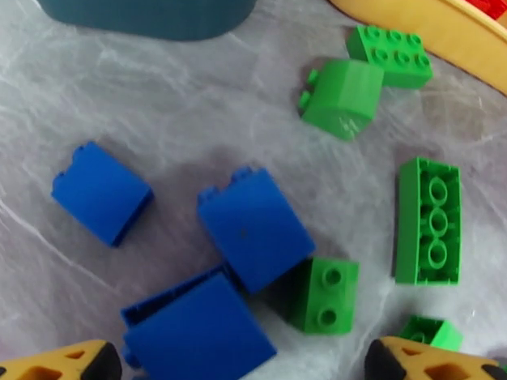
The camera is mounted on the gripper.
Operator: Tapping the green square brick at pixel column 397, row 51 on its left edge sends it which way, away from the centre or toward the centre of the image?
(A) away from the centre
(B) toward the centre
Robot: A
Operator: Turn the image a quarter turn anticlockwise: which of the green square brick at pixel column 397, row 51 or the blue brick at pixel column 97, row 190 is then nearer the right-hand edge?
(A) the blue brick
(B) the green square brick
Robot: A
Operator: Looking at a see-through print of this image from behind, is the blue brick at pixel column 97, row 190 to the right or left of the green square brick at pixel column 397, row 51?
(A) left
(B) right
Robot: B
Operator: Is the right half of the image free of the blue brick at pixel column 97, row 190?
(A) no
(B) yes
Robot: B
